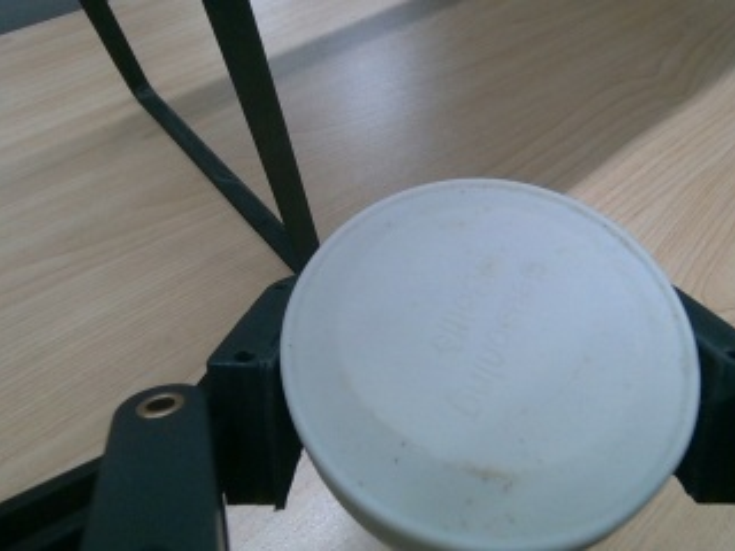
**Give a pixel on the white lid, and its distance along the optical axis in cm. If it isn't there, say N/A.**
<488, 354>, 7.4 cm

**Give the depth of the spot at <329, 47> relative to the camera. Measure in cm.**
33.8 cm

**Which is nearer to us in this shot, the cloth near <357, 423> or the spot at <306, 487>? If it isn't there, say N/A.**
N/A

